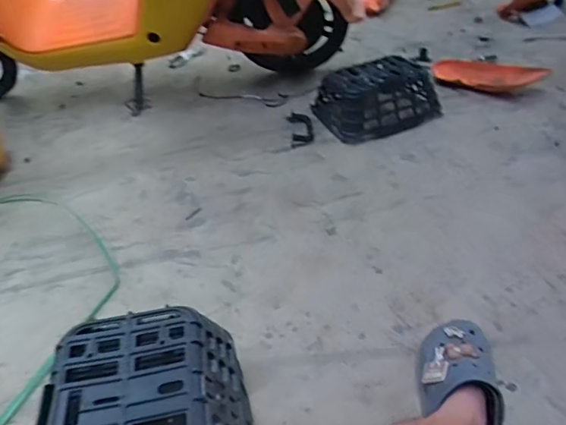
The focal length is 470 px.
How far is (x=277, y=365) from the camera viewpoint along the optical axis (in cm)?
82.3

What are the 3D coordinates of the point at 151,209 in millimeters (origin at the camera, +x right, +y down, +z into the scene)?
(-337, -9, 1202)

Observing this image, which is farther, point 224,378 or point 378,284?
point 378,284

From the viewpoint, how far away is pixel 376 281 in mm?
947

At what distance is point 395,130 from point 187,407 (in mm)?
1049

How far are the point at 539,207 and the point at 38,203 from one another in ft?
4.144

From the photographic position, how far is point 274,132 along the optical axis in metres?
1.350

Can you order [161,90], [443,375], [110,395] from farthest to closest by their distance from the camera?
[161,90], [443,375], [110,395]

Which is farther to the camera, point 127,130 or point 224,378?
point 127,130

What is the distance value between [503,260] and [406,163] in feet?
1.327

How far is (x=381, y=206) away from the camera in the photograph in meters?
1.129

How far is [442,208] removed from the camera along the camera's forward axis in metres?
1.136

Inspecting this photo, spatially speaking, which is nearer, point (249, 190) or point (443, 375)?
point (443, 375)

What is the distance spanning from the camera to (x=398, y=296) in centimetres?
91.4

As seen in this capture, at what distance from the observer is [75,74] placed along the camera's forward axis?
1930 millimetres

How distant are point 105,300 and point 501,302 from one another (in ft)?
2.538

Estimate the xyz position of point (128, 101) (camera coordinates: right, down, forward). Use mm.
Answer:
(-522, -375, 1587)

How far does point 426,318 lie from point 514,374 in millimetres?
168

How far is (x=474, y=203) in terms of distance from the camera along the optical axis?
118.3cm

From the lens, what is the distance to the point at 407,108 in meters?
1.390

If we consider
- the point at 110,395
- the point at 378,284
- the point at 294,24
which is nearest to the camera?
the point at 110,395

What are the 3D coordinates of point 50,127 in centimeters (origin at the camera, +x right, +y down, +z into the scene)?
(-78.1, -28.7, 157.8)

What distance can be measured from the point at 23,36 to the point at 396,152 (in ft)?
4.003
